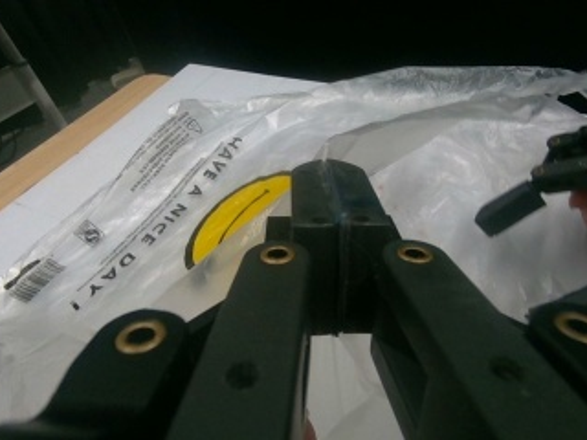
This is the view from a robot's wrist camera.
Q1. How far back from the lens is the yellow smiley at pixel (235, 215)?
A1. About 326 millimeters

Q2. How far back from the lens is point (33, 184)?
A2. About 424 millimeters

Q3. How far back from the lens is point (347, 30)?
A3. About 625 millimeters

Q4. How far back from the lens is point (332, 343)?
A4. About 237 millimeters

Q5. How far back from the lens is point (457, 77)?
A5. About 385 millimeters

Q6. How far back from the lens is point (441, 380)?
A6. About 55 millimeters

